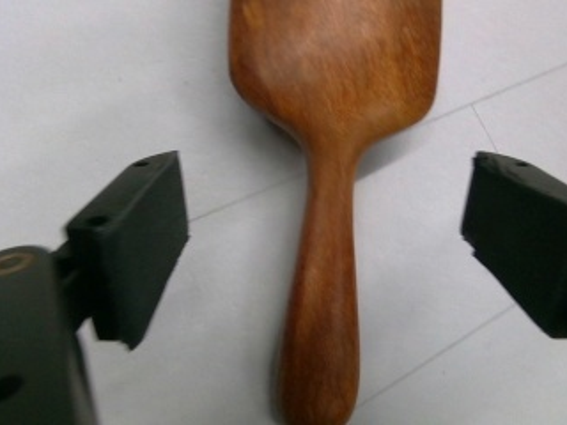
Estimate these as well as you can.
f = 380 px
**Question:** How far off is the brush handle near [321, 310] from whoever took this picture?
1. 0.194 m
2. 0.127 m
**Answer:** 2

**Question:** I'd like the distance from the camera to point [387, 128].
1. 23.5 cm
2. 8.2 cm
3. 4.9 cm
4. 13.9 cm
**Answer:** 4

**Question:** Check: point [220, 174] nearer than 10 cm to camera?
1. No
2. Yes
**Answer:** 1

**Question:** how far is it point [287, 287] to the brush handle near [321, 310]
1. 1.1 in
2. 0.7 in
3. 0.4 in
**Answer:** 1

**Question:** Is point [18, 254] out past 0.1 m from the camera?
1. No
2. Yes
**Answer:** 1

